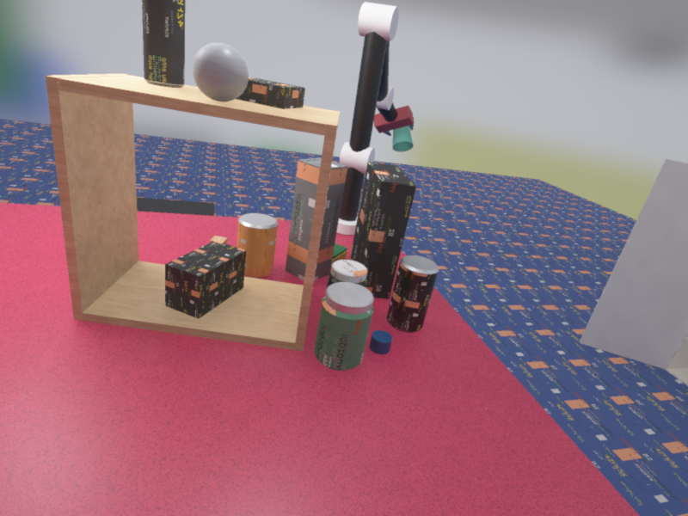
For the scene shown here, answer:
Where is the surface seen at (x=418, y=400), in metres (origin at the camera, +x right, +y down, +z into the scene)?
(0.103, 0.196, 0.582)

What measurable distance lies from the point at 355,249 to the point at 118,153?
0.470 m

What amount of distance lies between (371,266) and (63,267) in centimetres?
55.0

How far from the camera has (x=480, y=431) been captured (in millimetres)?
548

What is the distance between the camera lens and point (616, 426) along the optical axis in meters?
1.554

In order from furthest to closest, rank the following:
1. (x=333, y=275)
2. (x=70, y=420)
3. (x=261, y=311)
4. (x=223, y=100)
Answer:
(x=261, y=311), (x=333, y=275), (x=223, y=100), (x=70, y=420)

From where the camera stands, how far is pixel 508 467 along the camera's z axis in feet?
1.647

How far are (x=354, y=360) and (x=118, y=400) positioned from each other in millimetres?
302

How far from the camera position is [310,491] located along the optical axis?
1.418 feet

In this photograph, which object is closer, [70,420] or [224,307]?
[70,420]

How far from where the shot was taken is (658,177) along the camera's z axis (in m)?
1.723

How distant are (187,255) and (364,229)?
335 millimetres

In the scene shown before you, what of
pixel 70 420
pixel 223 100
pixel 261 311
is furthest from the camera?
pixel 261 311

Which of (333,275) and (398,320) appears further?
(398,320)

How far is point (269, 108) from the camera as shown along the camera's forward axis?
21.74 inches

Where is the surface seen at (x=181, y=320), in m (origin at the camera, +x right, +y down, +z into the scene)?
(-0.246, 0.094, 0.636)

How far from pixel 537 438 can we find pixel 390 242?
38.6 centimetres

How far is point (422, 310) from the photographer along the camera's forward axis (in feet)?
2.345

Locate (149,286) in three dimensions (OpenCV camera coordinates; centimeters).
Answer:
(-32.6, 4.8, 70.6)

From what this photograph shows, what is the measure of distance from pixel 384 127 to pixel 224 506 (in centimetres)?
126.3

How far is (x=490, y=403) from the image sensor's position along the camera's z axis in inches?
23.62

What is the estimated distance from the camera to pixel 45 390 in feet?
1.616

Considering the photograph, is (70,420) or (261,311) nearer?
(70,420)
